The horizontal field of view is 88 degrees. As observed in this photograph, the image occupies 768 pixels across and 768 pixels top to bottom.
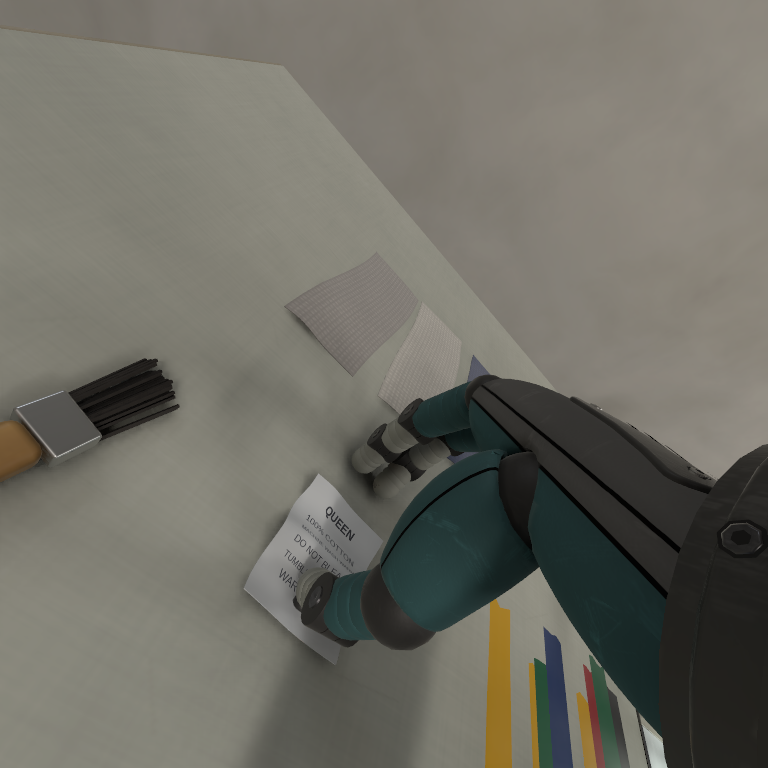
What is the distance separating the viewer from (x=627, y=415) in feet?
3.032

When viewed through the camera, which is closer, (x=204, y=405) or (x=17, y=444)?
(x=17, y=444)

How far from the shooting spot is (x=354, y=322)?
9.18 inches

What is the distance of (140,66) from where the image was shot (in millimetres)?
208

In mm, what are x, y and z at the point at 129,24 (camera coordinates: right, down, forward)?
(-457, -645, 714)

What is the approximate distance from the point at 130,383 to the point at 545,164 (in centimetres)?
76.6

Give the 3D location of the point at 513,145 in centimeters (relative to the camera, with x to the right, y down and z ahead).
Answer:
(22.1, -40.8, 68.0)

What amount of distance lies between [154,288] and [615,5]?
2.503 feet

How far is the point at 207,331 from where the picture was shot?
0.512 feet

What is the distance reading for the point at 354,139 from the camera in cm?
73.3

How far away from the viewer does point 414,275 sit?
335 millimetres

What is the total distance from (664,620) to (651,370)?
97.2 centimetres

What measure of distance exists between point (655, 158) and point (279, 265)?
28.53 inches

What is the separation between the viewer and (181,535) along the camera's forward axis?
115 mm

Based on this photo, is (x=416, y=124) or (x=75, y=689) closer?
(x=75, y=689)

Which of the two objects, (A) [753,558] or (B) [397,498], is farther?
(B) [397,498]

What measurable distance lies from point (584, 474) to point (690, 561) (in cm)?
2.2

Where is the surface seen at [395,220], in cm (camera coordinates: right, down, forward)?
(1.1, -15.1, 36.7)

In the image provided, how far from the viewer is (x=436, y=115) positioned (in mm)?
682

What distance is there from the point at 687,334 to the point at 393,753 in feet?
3.011

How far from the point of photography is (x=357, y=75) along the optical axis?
26.61 inches

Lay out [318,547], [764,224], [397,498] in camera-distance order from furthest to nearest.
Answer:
[764,224], [397,498], [318,547]

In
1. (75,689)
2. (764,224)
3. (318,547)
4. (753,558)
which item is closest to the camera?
(753,558)
